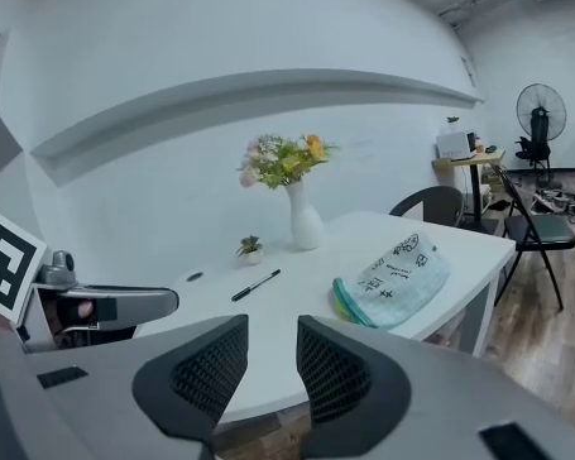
Camera-to-pixel (367, 105) range? Say it as you would aloud.
Answer: One thousand one hundred eight millimetres.
How distant is pixel (239, 348) from the pouch seen at (393, 269)? Say it as you would aloud.
Answer: Two hundred fifty-eight millimetres.
I want the one farther from the camera, pixel (386, 84) or pixel (178, 105).
Answer: Pixel (386, 84).
